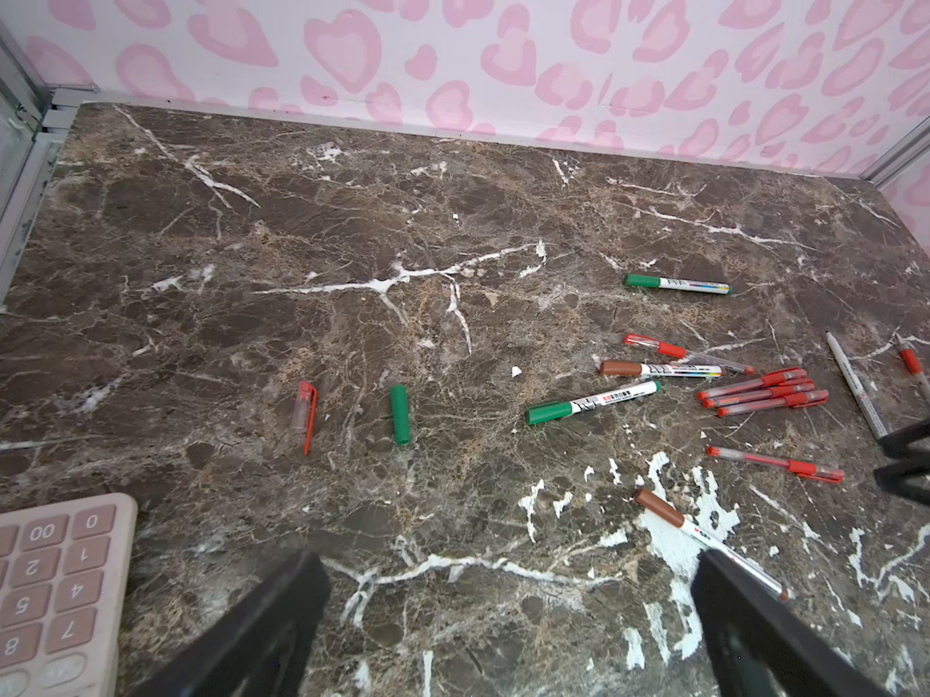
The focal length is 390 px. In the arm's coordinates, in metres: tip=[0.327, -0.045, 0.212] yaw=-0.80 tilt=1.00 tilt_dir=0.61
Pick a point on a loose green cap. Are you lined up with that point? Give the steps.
Loose green cap: pixel (401, 413)
Going straight down, the gripper lands at: (428, 580)
Gap right in the image ≈ -0.031 m
Gap up in the image ≈ 0.104 m
Image right, in the arm's axes = (cos(yaw), sin(yaw)) = (cos(-0.80), sin(-0.80)) = (0.697, -0.717)
Image up, in the arm's axes = (-sin(yaw), cos(yaw)) = (0.717, 0.697)
Move = gap right × image right + gap up × image up = -0.031 × (0.697, -0.717) + 0.104 × (0.717, 0.697) = (0.053, 0.095) m
New position = tip + move = (0.327, -0.045) + (0.053, 0.095) = (0.380, 0.050) m
Length of the move = √(0.053² + 0.095²) = 0.109 m
Lined up (within 0.02 m)? 0.109 ≥ 0.02, so no
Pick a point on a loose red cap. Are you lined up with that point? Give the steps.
Loose red cap: pixel (306, 410)
Going straight down, the gripper lands at: (428, 580)
Gap right in the image ≈ -0.098 m
Gap up in the image ≈ 0.103 m
Image right, in the arm's axes = (cos(yaw), sin(yaw)) = (cos(-0.80), sin(-0.80)) = (0.697, -0.717)
Image up, in the arm's axes = (-sin(yaw), cos(yaw)) = (0.717, 0.697)
Move = gap right × image right + gap up × image up = -0.098 × (0.697, -0.717) + 0.103 × (0.717, 0.697) = (0.006, 0.142) m
New position = tip + move = (0.327, -0.045) + (0.006, 0.142) = (0.333, 0.097) m
Length of the move = √(0.006² + 0.142²) = 0.142 m
Lined up (within 0.02 m)? 0.142 ≥ 0.02, so no
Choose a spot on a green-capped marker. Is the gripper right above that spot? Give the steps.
Green-capped marker: pixel (593, 401)
Going straight down, the gripper lands at: (428, 580)
Gap right in the image ≈ 0.134 m
Gap up in the image ≈ 0.129 m
Image right, in the arm's axes = (cos(yaw), sin(yaw)) = (cos(-0.80), sin(-0.80)) = (0.697, -0.717)
Image up, in the arm's axes = (-sin(yaw), cos(yaw)) = (0.717, 0.697)
Move = gap right × image right + gap up × image up = 0.134 × (0.697, -0.717) + 0.129 × (0.717, 0.697) = (0.186, -0.006) m
New position = tip + move = (0.327, -0.045) + (0.186, -0.006) = (0.513, -0.051) m
Length of the move = √(0.186² + (-0.006)²) = 0.186 m
Lined up (within 0.02 m)? 0.186 ≥ 0.02, so no
